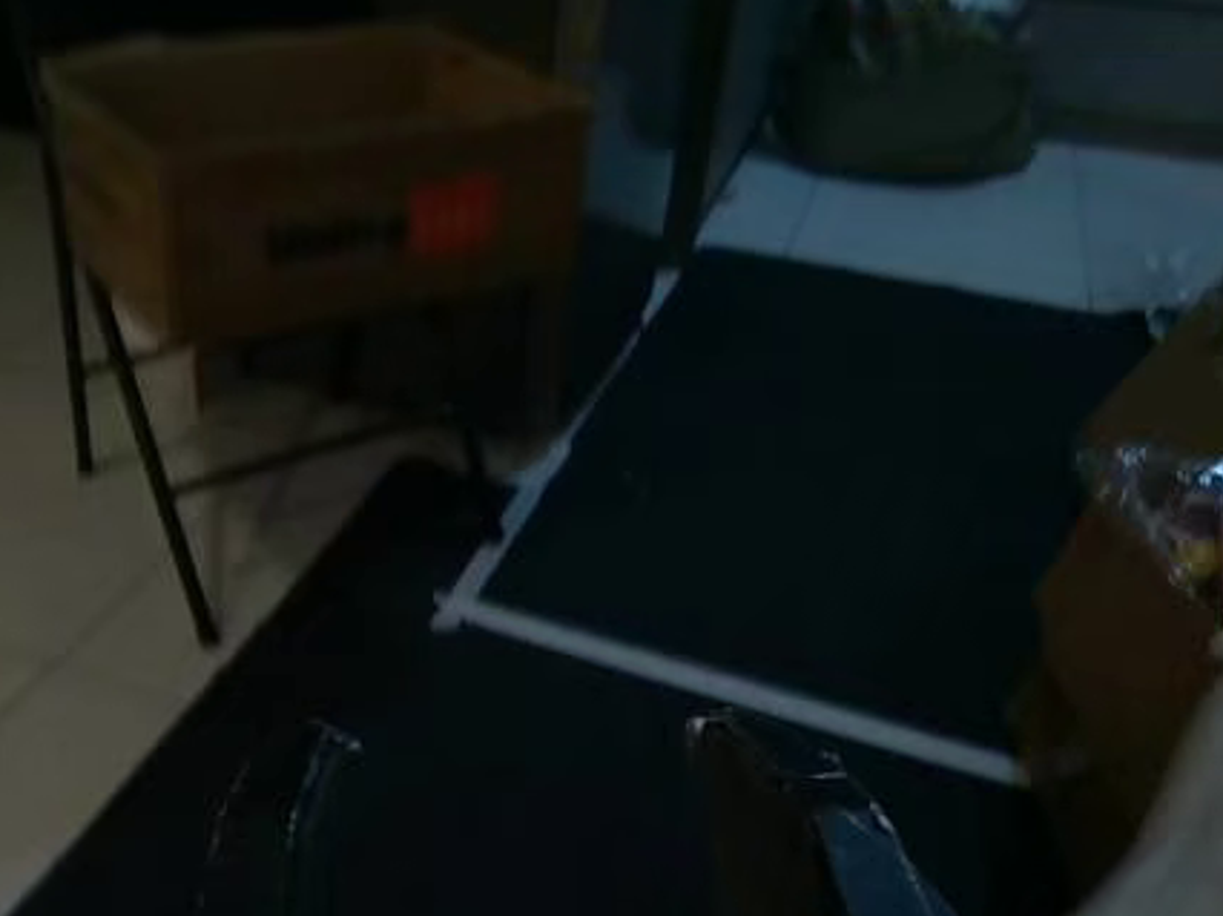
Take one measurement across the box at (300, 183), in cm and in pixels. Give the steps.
True size ≈ 48.5 cm
Edge pixels: (69, 198), (585, 165)
Size in pixels = √((585 − 69)² + (198 − 165)²) = 517 px
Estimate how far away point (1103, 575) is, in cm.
102.0
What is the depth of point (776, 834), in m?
0.084
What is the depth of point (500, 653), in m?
1.279
